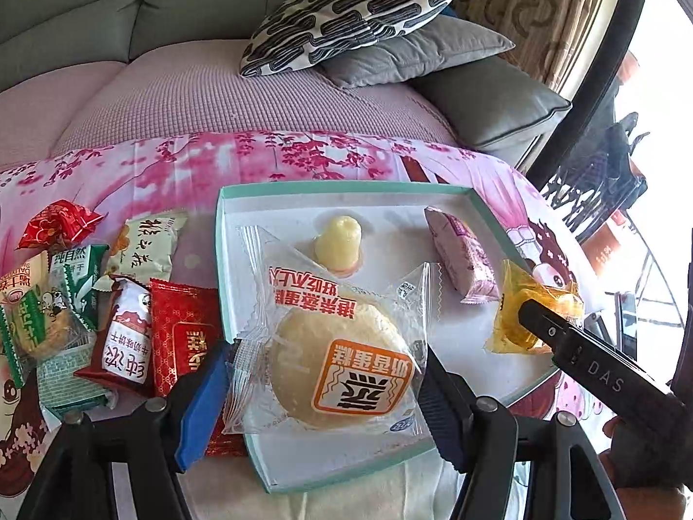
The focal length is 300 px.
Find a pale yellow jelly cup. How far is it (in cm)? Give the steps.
Pixel: (339, 242)
Edges: (313, 246), (360, 246)
Size in pixels = 360 - 313 = 47 px
True size ~ 3.9 cm
Depth = focal length * true size / size in pixels = 300 * 3.9 / 47 = 24.9 cm
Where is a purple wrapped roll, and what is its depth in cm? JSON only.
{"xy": [463, 254], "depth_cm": 23.8}
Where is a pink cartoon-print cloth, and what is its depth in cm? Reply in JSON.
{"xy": [163, 167], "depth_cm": 28.6}
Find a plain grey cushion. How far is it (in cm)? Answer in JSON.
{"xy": [422, 54], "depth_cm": 43.6}
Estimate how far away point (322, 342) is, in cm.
9.2
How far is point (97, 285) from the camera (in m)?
0.187
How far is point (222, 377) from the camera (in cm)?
9.4
